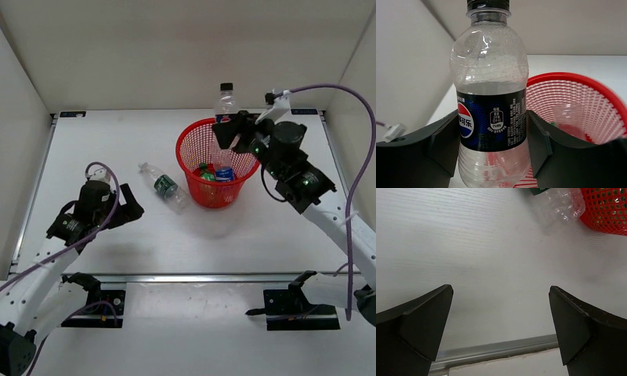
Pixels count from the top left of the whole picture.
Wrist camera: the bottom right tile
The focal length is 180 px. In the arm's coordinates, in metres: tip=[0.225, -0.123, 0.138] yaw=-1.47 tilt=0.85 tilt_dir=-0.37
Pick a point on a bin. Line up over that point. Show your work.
Bin: at (618, 200)
Going straight down, the gripper lands at: (463, 268)
Gap right in the image ≈ 0.211 m
Gap up in the image ≈ 0.101 m
Image right, in the arm's axes = (cos(yaw), sin(yaw)) = (cos(-1.47), sin(-1.47)) = (0.101, -0.995)
Image up, in the arm's axes = (-sin(yaw), cos(yaw)) = (0.995, 0.101)
Move = gap right × image right + gap up × image up = 0.211 × (0.101, -0.995) + 0.101 × (0.995, 0.101) = (0.122, -0.200) m
Target = tip + move = (0.225, -0.123) + (0.122, -0.200) = (0.347, -0.323) m
Distance to move = √(0.122² + (-0.200)²) = 0.234 m
Lined up before the move (within 0.02 m)? 0.234 ≥ 0.02, so no
